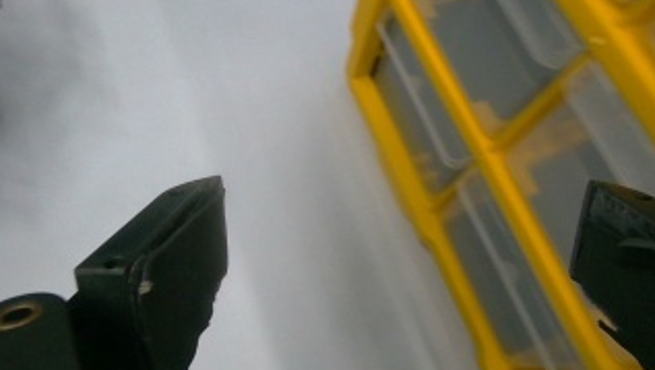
Estimate how far from the lens the spot at pixel 474,284 is. Use millimetres. Format: JSON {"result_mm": 295}
depth from camera for the spot at pixel 197,83
Use millimetres. Format: JSON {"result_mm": 362}
How far from the spot at pixel 197,83 is the spot at pixel 317,147? Use millimetres. Format: JSON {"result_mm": 108}
Calculate the distance from the spot at pixel 474,284 to the spot at pixel 498,309. Use millimetres. Format: JSON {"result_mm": 25}
Depth order question: does the spot at pixel 317,147 come after the spot at pixel 498,309 going away from the camera? Format: JSON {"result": true}
Work out how far the spot at pixel 302,23 is from the camera's viewpoint. Use millimetres. Format: JSON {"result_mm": 399}
Depth to the spot at pixel 275,135, please. Use millimetres. Format: JSON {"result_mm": 354}
